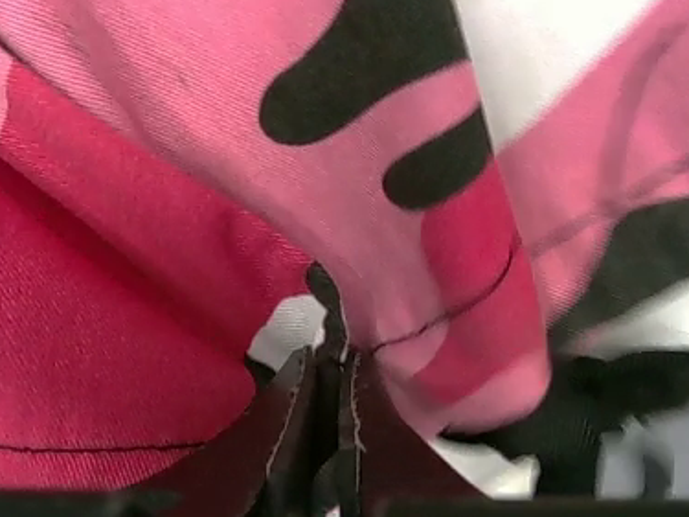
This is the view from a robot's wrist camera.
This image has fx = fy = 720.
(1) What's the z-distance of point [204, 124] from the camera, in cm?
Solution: 12.3 cm, roughly.
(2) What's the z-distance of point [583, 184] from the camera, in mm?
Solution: That's 145 mm.
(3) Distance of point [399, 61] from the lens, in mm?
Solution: Roughly 123 mm.
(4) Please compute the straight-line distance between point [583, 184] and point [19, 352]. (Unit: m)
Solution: I'd say 0.111 m.
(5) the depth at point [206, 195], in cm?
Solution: Somewhere near 13.0 cm.
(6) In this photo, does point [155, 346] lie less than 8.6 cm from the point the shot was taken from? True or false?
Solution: false
